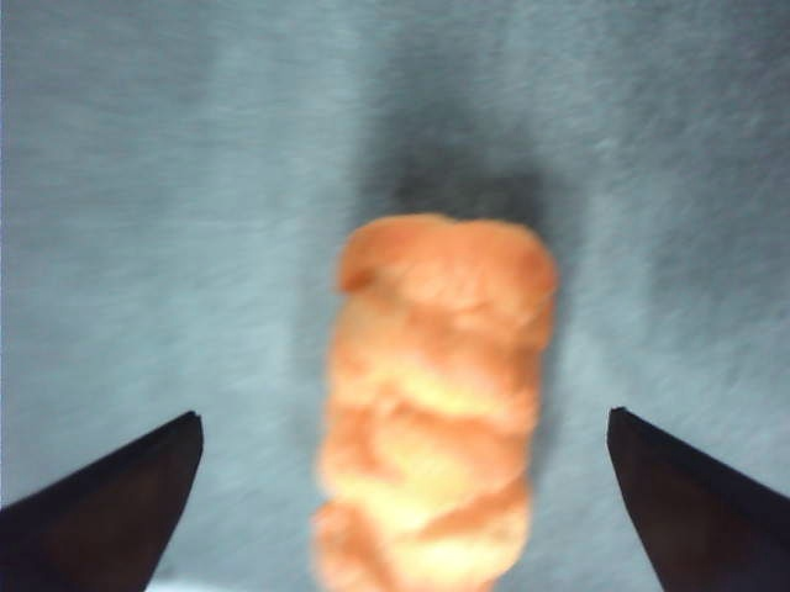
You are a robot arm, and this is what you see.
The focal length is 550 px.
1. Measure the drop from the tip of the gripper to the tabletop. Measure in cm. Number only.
5.4
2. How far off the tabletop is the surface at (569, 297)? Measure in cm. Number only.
0.0
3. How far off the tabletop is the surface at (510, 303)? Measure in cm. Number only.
3.5
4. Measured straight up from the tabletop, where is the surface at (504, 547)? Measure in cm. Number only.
4.1
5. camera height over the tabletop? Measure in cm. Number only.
16.6
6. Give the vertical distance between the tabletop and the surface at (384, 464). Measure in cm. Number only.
4.2
